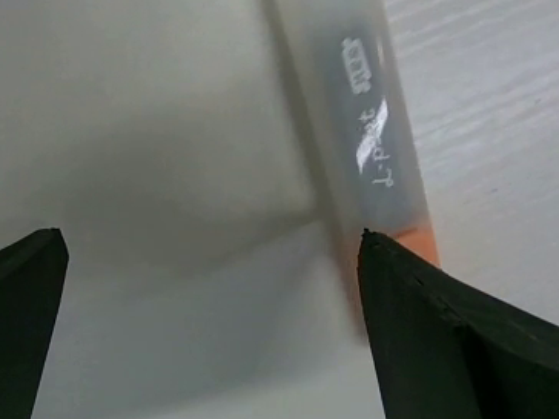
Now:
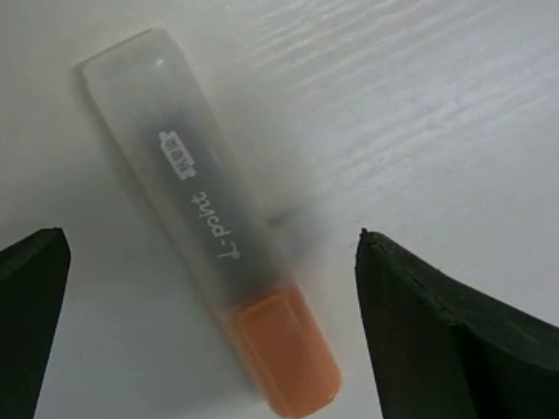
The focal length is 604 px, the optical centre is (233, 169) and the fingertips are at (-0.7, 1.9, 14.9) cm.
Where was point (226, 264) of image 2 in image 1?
[378, 191]
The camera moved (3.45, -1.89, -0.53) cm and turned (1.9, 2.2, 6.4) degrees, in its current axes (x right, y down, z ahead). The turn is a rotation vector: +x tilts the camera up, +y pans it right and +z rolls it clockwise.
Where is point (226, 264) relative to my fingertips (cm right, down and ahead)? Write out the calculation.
Match in image 1: (378, 191)
Lens distortion: small
Without the rotation = (378, 191) rotated by (-1.9, -2.2, -6.4) degrees = (357, 196)
Parallax in x = 357 - 226 = 131 px
Pixels from centre = 357 - 233 = 124 px
Depth = (focal length × move right - pixels from centre × move ahead) / parallax = (604 × 3.45 - 124 × (-0.53)) / 131 = (2083.8 - (-65.72)) / 131 = 2149.52 / 131 = 16.4 cm
Right of the camera = (x - centre x) × depth / focal length = (226 - 233) × 16.4 / 604 = -0.2 cm
Down from the camera = (y - centre y) × depth / focal length = (264 - 169) × 16.4 / 604 = 2.6 cm
From the fingertips = (right, down, depth) - fingertips = (-0.2, 2.6, 16.4) - (-0.7, 1.9, 14.9) = (0.5, 0.7, 1.5) cm
Is that point where the fingertips would close? maybe
